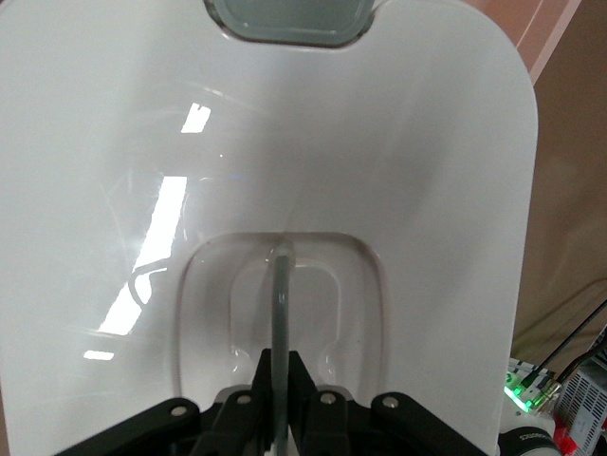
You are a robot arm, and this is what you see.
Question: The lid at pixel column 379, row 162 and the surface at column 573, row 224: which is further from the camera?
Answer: surface at column 573, row 224

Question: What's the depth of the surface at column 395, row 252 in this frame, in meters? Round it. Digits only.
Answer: 0.20

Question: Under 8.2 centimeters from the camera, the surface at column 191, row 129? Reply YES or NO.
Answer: NO

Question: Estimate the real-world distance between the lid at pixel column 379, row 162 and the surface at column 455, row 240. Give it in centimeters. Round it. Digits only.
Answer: 6

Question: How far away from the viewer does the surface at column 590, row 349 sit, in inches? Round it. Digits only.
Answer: 28

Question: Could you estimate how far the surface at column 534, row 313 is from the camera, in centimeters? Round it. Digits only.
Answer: 65

